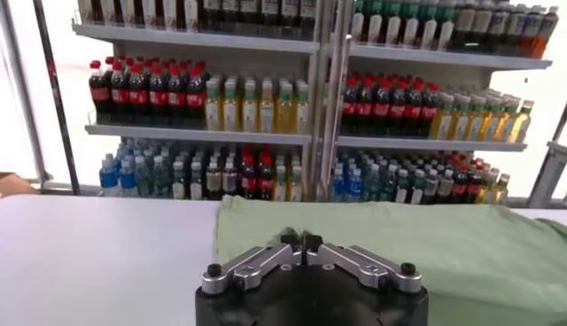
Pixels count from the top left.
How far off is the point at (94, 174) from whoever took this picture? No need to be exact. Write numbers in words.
one hundred seventy-seven centimetres
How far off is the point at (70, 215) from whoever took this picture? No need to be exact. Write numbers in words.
forty-three centimetres
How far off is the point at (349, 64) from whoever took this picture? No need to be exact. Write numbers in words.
one hundred forty-three centimetres
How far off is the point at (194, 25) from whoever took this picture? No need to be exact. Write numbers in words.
one hundred seven centimetres
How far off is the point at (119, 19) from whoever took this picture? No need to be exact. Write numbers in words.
one hundred five centimetres
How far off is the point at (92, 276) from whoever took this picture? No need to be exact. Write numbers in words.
thirty-three centimetres
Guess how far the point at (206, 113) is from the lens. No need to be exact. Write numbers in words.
one hundred sixteen centimetres
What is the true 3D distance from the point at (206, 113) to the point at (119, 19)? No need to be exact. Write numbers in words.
forty-five centimetres
